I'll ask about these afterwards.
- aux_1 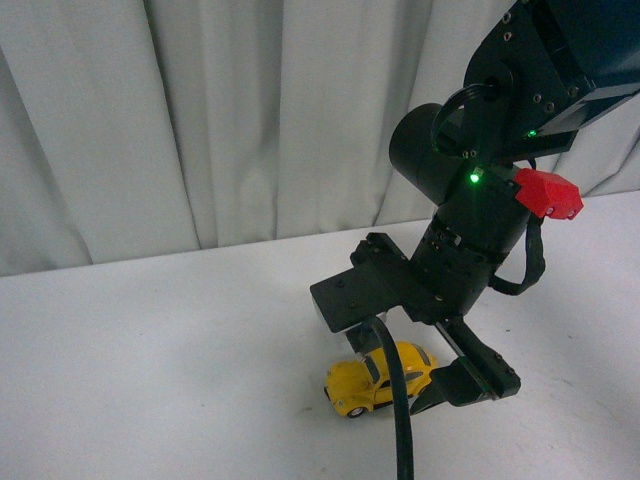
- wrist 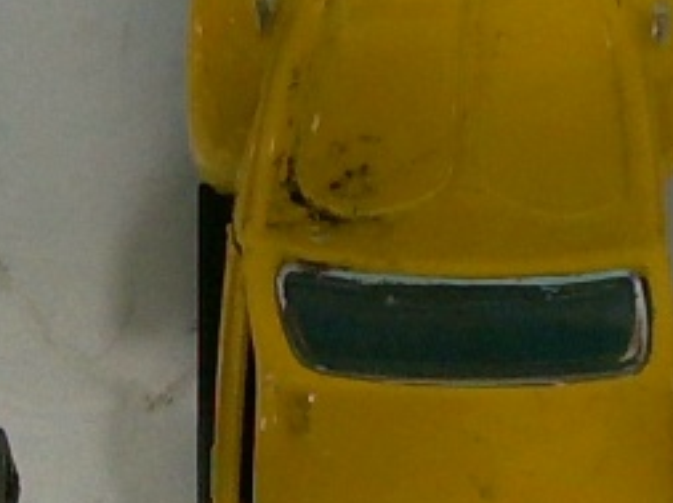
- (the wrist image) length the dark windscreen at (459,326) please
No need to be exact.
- Approximately 0.03m.
